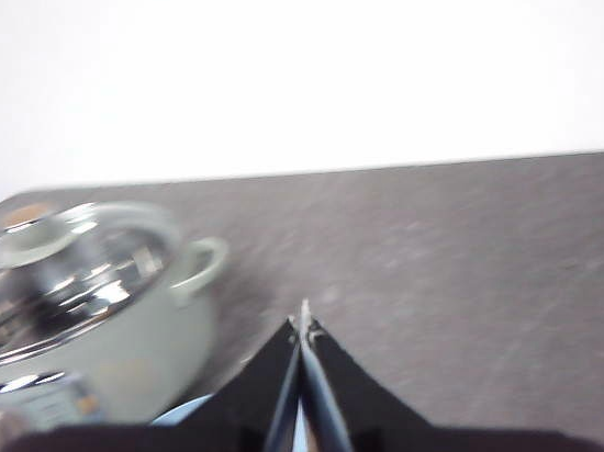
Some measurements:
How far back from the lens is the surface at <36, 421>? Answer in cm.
35.8 centimetres from the camera.
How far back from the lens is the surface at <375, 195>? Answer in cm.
73.9 centimetres from the camera.
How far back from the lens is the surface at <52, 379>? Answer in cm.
35.4 centimetres from the camera.
